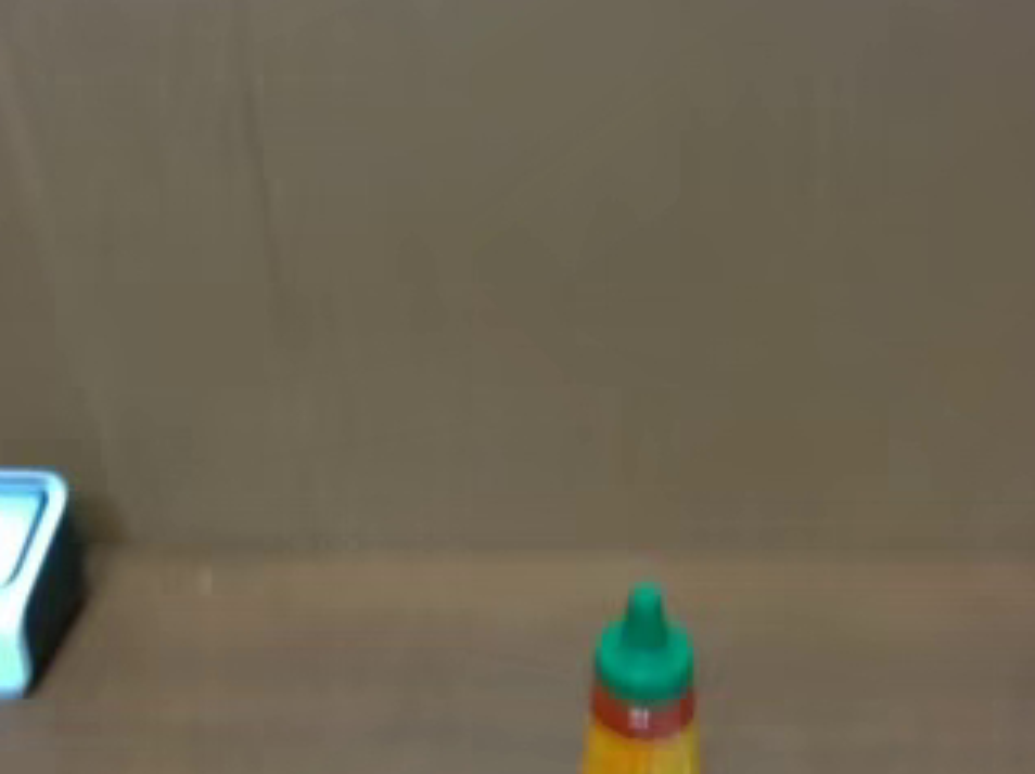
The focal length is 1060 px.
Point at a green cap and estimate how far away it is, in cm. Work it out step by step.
Pixel: (642, 652)
Endpoints: (644, 587), (644, 700)
Size in the image = 700 − 587 = 113 px
True size ≈ 4.6 cm
Distance from the camera = focal length × true size / size in the image = 1060 × 4.6 / 113 = 43.2 cm
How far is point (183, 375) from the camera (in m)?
0.681
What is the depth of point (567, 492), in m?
0.700
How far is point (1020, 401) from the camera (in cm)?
62.9
